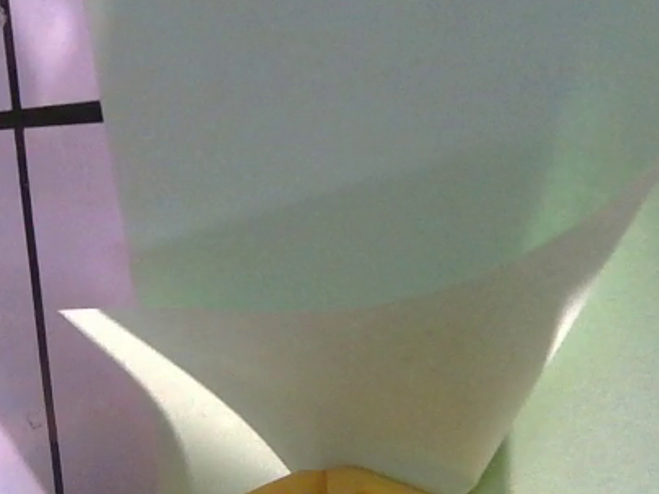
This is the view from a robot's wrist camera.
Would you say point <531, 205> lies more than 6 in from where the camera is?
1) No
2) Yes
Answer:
1) No
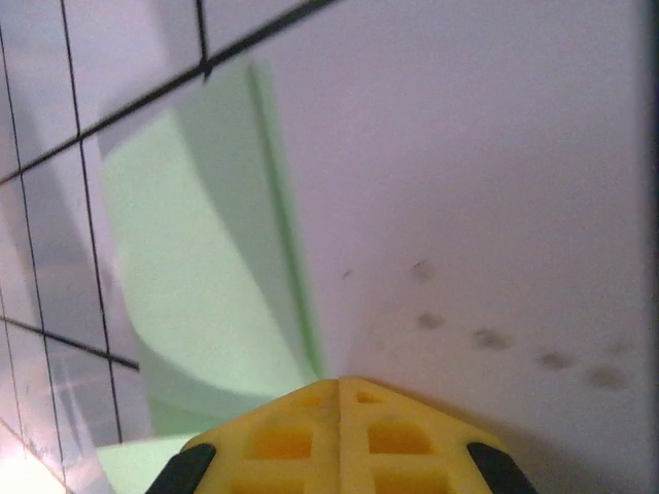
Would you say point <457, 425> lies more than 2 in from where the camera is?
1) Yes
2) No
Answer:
1) Yes
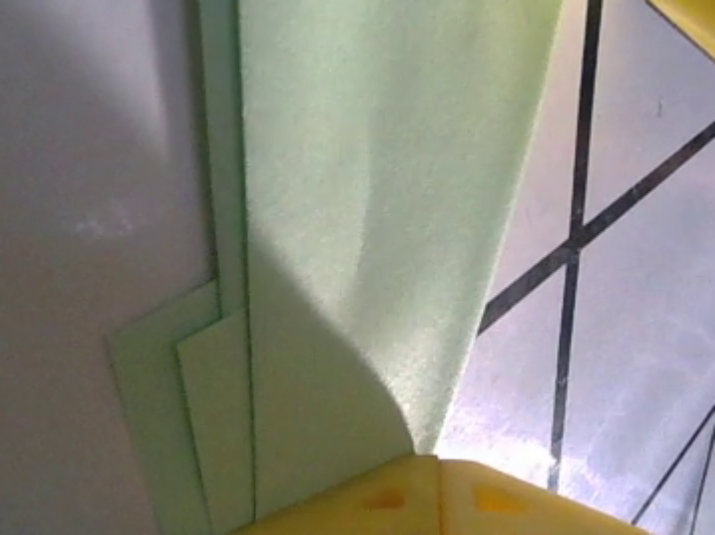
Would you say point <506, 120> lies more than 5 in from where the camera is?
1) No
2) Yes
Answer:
1) No
